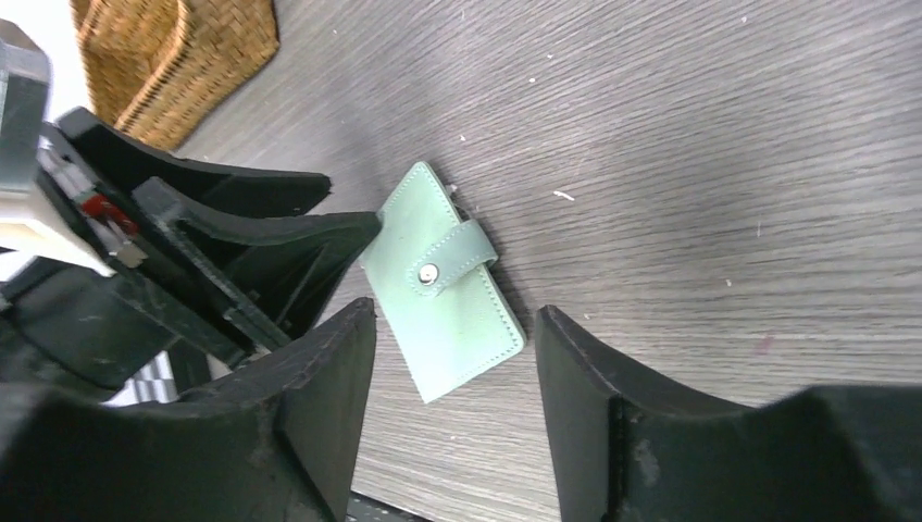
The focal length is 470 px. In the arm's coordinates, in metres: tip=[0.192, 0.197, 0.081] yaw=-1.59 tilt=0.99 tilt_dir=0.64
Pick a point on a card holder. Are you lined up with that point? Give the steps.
Card holder: pixel (446, 283)
Where the gripper would land, going straight down: (570, 282)
Error right in the image: about -0.045 m
Error up in the image: about -0.003 m
Image right, in the arm's axes = (cos(yaw), sin(yaw)) = (cos(-1.59), sin(-1.59)) = (-0.019, -1.000)
Image up, in the arm's axes = (-sin(yaw), cos(yaw)) = (1.000, -0.019)
Move = error right * image right + error up * image up = -0.045 * (-0.019, -1.000) + (-0.003) * (1.000, -0.019) = (-0.002, 0.045) m
Goal = tip + move = (0.192, 0.197) + (-0.002, 0.045) = (0.190, 0.242) m
Length of the move = sqrt((-0.002)^2 + 0.045^2) = 0.045 m
Lined up (within 0.02 m)? 0.045 >= 0.02, so no
